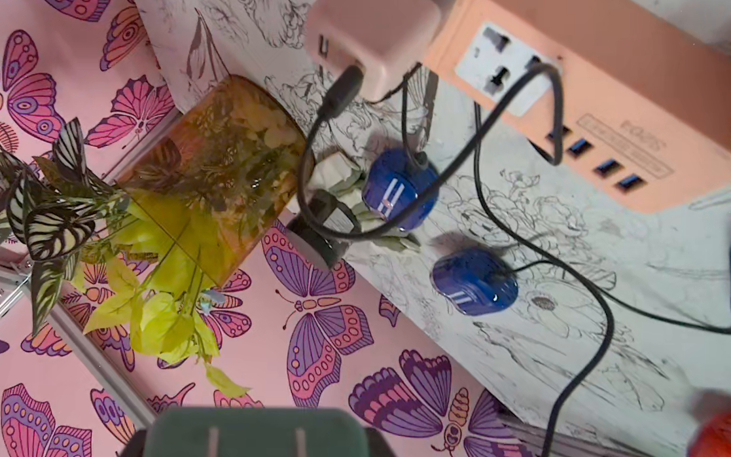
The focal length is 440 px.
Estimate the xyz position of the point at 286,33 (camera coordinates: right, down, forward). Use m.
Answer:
(-0.063, -0.142, 0.332)

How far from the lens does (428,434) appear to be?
2.538ft

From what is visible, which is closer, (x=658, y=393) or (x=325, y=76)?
(x=325, y=76)

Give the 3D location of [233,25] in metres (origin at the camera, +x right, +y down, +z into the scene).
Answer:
(-0.119, -0.171, 0.373)

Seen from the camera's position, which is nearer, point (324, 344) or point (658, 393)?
point (658, 393)

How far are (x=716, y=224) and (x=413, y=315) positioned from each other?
46.9 centimetres

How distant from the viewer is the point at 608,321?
35.9 cm

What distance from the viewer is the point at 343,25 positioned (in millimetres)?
163

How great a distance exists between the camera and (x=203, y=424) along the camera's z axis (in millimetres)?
75

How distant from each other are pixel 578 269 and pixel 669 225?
8.2cm

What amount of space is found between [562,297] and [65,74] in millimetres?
592

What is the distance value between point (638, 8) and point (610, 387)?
0.34m

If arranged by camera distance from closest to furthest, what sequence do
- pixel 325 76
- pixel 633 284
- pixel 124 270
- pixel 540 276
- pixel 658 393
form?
pixel 633 284 → pixel 325 76 → pixel 540 276 → pixel 658 393 → pixel 124 270

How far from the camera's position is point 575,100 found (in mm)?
189

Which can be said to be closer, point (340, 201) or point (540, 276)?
point (540, 276)

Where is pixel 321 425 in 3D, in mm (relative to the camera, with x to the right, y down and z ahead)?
(-9, 33, 81)

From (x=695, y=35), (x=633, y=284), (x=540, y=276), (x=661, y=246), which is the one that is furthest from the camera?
(x=540, y=276)

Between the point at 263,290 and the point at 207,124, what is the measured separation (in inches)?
15.66

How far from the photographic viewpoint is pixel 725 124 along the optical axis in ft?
0.57

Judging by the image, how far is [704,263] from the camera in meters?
0.27

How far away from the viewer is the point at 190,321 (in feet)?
1.29

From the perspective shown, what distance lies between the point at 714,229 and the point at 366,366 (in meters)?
0.59

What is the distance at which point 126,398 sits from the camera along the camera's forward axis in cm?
65.5
